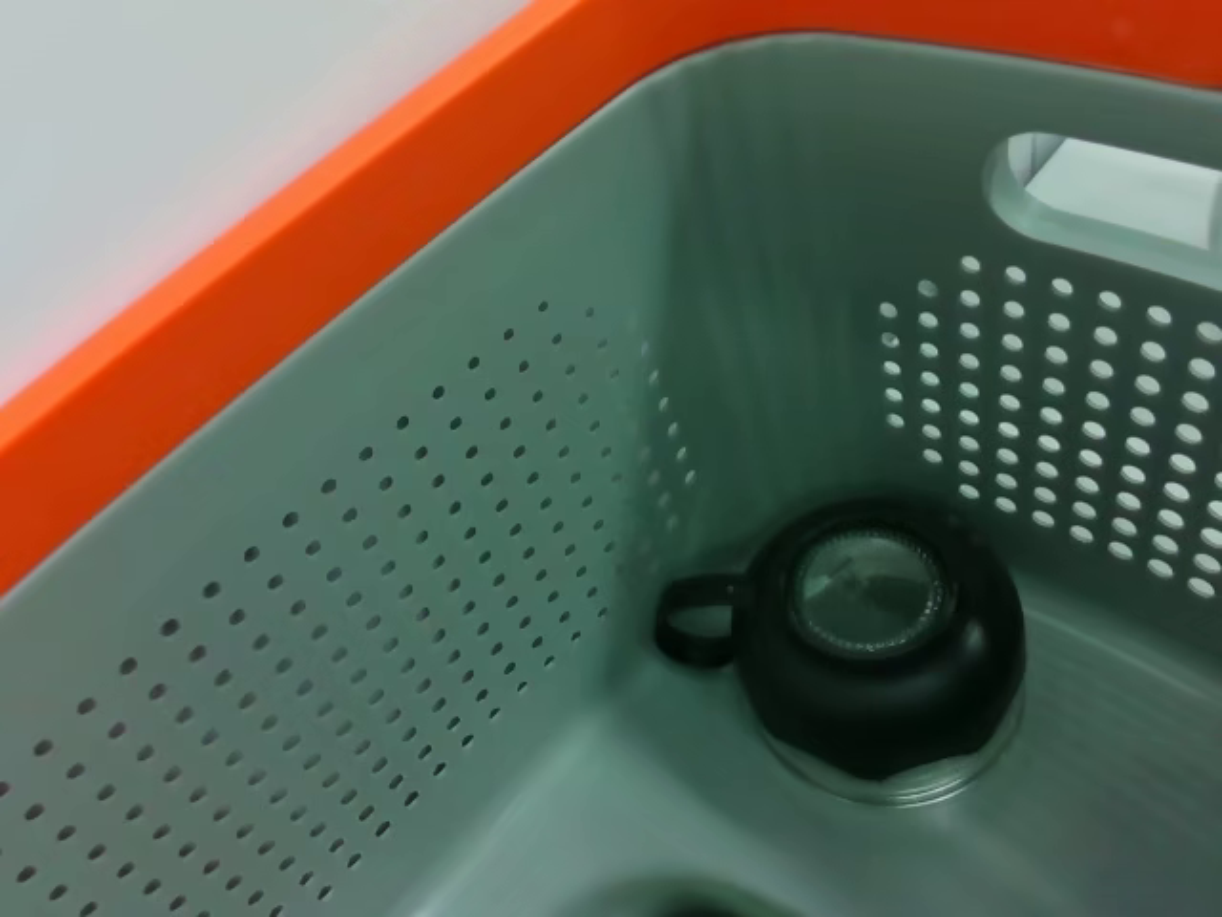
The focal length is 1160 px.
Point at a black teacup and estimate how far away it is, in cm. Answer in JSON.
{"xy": [881, 639], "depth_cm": 28.6}
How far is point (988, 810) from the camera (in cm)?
29.2
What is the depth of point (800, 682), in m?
0.285
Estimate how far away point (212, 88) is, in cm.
20.2
